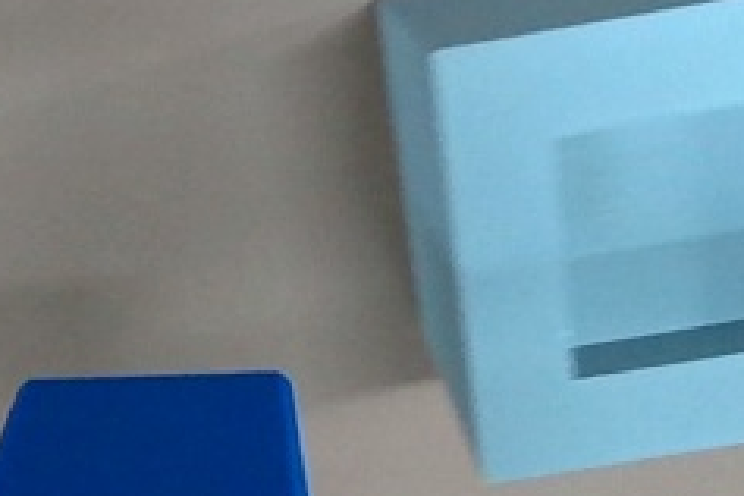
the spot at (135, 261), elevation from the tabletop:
0 centimetres
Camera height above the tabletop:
30 centimetres
